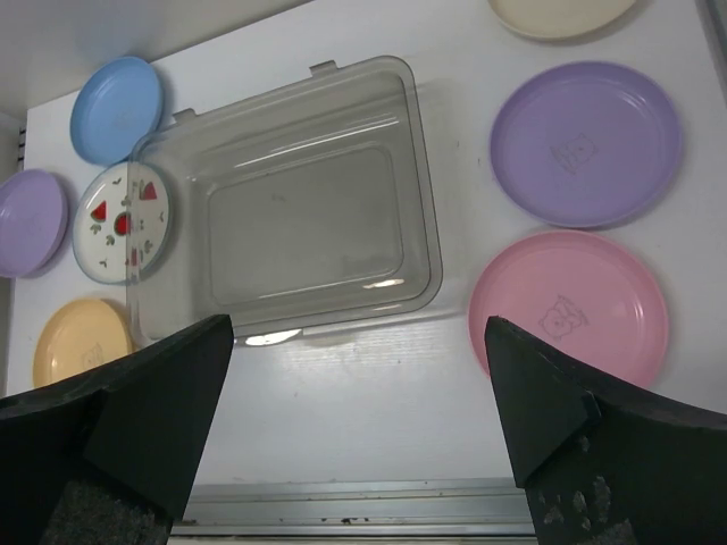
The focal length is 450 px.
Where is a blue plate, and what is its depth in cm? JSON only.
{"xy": [117, 108], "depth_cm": 77.9}
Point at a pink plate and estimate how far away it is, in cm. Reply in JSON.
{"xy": [569, 286], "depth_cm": 49.6}
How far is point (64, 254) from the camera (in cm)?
76.6
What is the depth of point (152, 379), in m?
0.10
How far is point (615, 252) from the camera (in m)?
0.48
